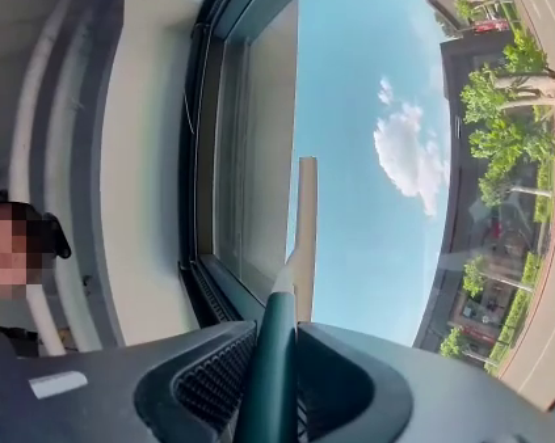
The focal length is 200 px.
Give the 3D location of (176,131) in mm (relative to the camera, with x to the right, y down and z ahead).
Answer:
(-336, -302, 598)

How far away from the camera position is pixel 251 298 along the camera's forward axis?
0.399m

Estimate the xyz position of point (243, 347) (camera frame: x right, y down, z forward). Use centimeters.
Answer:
(-1.6, 6.1, 8.5)

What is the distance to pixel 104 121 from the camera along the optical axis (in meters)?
0.467

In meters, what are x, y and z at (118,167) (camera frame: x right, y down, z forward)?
(-0.494, -0.174, 0.518)

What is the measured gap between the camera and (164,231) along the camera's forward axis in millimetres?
624

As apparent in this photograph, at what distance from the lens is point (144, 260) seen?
1.957ft

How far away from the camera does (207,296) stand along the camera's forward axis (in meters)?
0.408

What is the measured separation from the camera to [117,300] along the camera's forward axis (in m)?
0.551

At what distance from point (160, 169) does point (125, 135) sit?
0.526 feet

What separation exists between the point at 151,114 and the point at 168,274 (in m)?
0.547

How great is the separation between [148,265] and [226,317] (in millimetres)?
441

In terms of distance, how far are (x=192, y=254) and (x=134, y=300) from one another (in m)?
0.304

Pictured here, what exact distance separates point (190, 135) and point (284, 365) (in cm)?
59.2

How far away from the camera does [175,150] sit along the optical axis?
606 millimetres

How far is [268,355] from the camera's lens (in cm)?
8.7

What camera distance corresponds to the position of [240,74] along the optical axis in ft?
1.935

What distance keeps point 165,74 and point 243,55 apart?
0.891 ft
